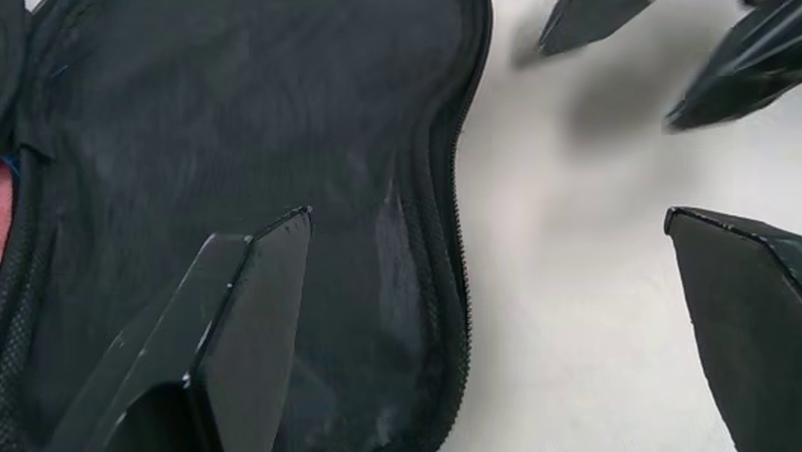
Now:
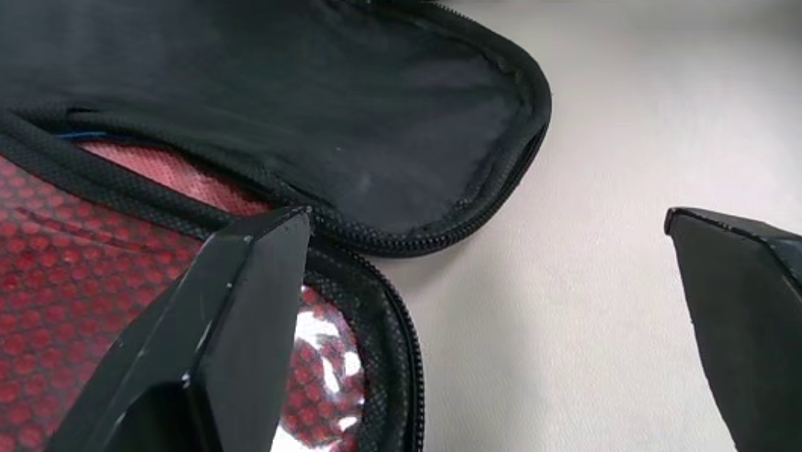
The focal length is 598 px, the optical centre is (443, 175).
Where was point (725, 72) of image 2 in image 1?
out of view
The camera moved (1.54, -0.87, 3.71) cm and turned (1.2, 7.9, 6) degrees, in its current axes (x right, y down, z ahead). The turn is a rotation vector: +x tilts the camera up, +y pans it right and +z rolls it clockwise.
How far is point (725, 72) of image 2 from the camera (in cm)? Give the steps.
In image 1: out of view, so can't triangulate
Depth ≈ 23.6 cm
